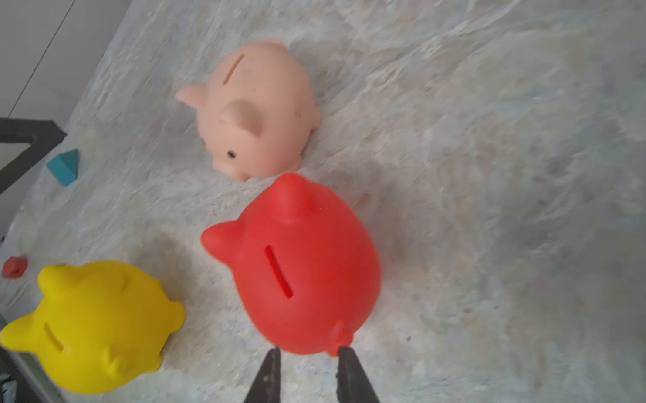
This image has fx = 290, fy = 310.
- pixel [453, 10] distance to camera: 0.303 m.
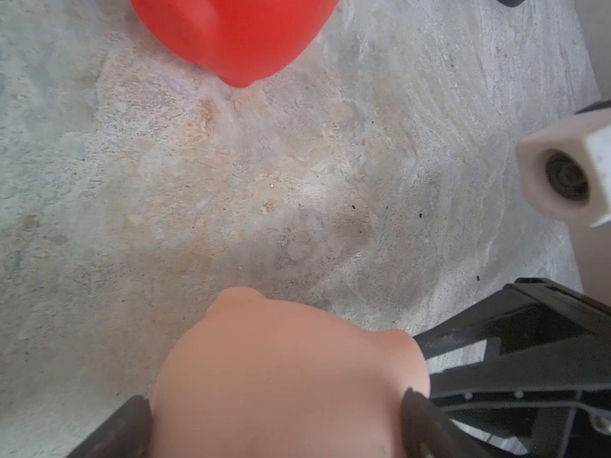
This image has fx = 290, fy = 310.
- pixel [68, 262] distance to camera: 0.120 m.
